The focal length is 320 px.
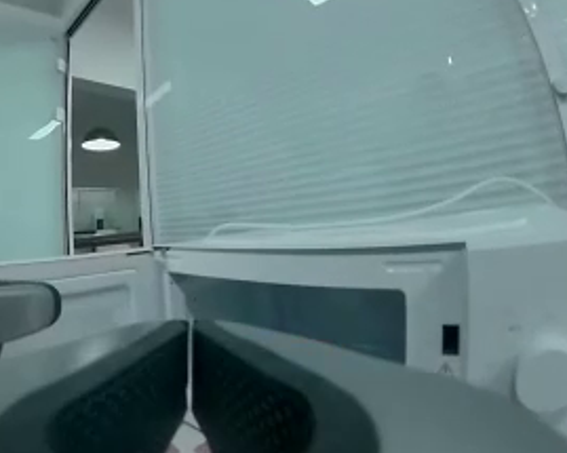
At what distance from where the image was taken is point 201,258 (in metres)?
0.34

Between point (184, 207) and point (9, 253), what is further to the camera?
point (9, 253)

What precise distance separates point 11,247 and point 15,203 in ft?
0.76

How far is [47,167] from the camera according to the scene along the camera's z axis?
1.36 metres

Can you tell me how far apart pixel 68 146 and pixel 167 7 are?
103.7 centimetres

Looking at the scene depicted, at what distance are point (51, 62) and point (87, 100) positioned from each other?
1.133 ft

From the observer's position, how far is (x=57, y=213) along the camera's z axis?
140.9 centimetres

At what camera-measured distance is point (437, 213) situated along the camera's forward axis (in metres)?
0.55

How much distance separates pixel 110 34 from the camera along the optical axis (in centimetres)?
127.4

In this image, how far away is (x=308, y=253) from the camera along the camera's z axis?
276mm

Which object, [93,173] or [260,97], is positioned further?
[93,173]

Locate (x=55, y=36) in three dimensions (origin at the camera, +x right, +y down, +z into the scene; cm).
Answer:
(-135.6, -115.3, 136.8)

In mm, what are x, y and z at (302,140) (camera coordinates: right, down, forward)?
(45, -182, 672)

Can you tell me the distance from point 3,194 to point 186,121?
3.790 ft

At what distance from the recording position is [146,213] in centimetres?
96.7

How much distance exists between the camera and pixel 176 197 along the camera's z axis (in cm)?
89.9

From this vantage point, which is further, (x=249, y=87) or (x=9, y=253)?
(x=9, y=253)
